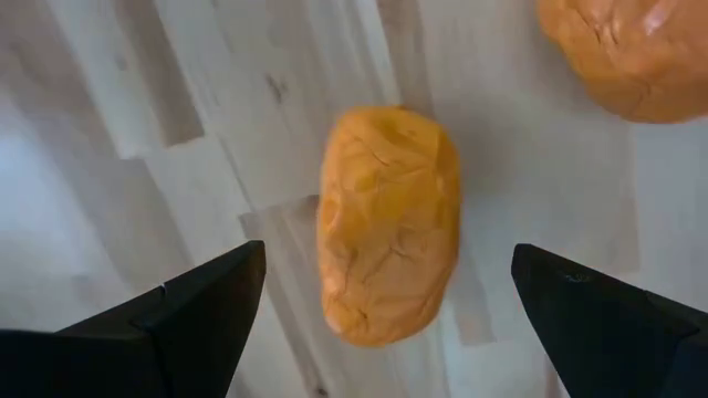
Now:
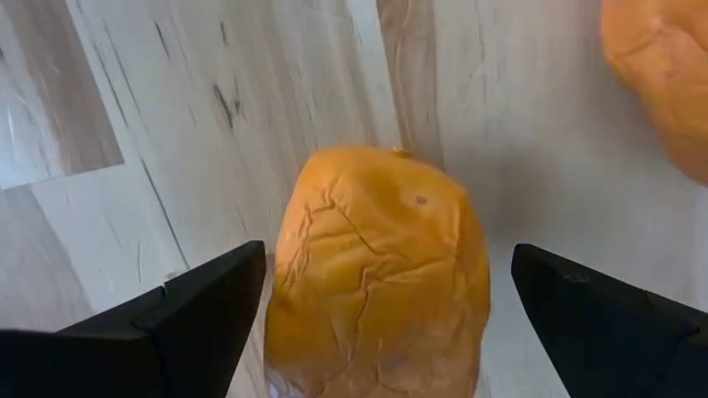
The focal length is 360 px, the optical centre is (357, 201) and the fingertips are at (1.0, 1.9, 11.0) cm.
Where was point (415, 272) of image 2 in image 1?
[410, 175]
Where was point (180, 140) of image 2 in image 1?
[245, 116]
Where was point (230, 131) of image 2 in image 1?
[279, 105]
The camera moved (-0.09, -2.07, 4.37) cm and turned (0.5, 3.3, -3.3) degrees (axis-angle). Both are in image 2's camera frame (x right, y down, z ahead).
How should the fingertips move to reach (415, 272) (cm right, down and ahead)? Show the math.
In image 1: (410, 175)
Lens distortion: small
With the camera's turn undone = (410, 175) rotated by (-0.5, -3.3, 3.3) degrees = (390, 181)
Shift in y = 181 - 272 = -91 px
Pixels from centre = 181 - 201 = -20 px
Depth = (focal length * move down - pixels from centre * move ahead) / shift = (360 * (-2.07) - (-20) * 4.37) / (-91) = (-745.2 - (-87.4)) / (-91) = -657.8 / (-91) = 7.2 cm
Right of the camera = (x - centre x) * depth / focal length = (415 - 357) * 7.2 / 360 = 1.2 cm
Down from the camera = (y - centre y) * depth / focal length = (272 - 201) * 7.2 / 360 = 1.4 cm
Offset = (right, down, depth) - fingertips = (1.2, 1.4, 7.2) - (1.0, 1.9, 11.0) = (0.2, -0.5, -3.8) cm
Between the fingers? maybe
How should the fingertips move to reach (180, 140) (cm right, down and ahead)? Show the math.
In image 1: (245, 116)
Lens distortion: small
With the camera's turn undone = (245, 116) rotated by (-0.5, -3.3, 3.3) degrees = (227, 111)
Shift in x = 227 - 180 = 47 px
Pixels from centre = 227 - 357 = -130 px
Depth = (focal length * move right - pixels from centre * move ahead) / shift = (360 * (-0.09) - (-130) * 4.37) / 47 = (-32.4 - (-568.1)) / 47 = 535.7 / 47 = 11.4 cm
Right of the camera = (x - centre x) * depth / focal length = (180 - 357) * 11.4 / 360 = -5.6 cm
Down from the camera = (y - centre y) * depth / focal length = (140 - 201) * 11.4 / 360 = -1.9 cm
Offset = (right, down, depth) - fingertips = (-5.6, -1.9, 11.4) - (1.0, 1.9, 11.0) = (-6.6, -3.8, 0.4) cm
Between the fingers? no
